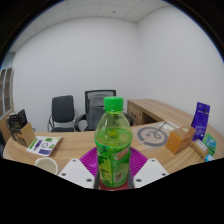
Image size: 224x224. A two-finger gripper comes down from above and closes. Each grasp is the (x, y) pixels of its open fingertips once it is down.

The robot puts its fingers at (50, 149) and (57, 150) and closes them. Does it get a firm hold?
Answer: Yes

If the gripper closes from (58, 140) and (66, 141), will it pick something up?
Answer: No

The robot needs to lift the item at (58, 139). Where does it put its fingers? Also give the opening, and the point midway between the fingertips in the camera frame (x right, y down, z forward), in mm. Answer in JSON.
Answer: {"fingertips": [[53, 143], [61, 144]], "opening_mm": 43, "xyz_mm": [-233, 138, 296]}

